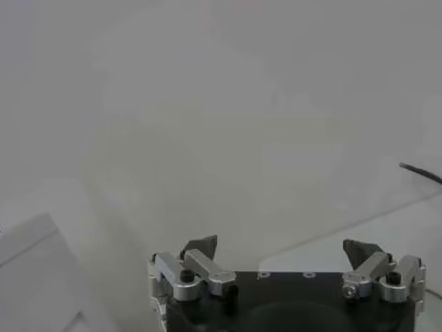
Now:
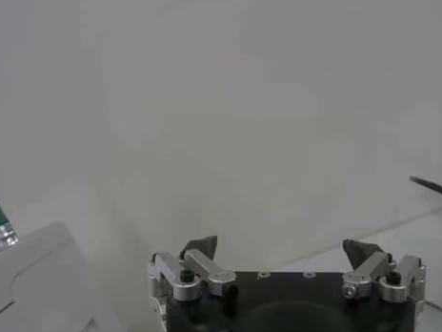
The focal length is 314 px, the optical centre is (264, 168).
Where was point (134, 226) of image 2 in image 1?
[122, 217]
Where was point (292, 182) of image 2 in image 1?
[283, 170]
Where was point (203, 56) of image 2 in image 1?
[190, 42]
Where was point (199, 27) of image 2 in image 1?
[185, 11]
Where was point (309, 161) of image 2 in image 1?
[299, 149]
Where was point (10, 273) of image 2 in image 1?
out of view
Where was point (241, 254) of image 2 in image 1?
[232, 244]
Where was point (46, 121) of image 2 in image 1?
[28, 110]
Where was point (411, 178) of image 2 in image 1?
[401, 165]
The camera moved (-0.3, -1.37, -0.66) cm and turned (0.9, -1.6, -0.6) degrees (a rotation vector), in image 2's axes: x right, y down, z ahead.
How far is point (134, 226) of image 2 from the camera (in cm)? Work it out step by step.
Same point in image 1: (122, 217)
Lens distortion: small
Without the rotation = (122, 217) rotated by (-0.9, 1.6, 0.6) degrees = (132, 220)
Shift in y = 220 - 226 = -6 px, too small to triangulate
Depth: about 69.9 cm
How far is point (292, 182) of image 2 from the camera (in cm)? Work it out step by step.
Same point in image 1: (283, 170)
Lens distortion: small
Without the rotation = (283, 170) rotated by (-0.9, 1.6, 0.6) degrees = (292, 175)
Shift in y = 175 - 182 = -7 px, too small to triangulate
Depth: about 66.5 cm
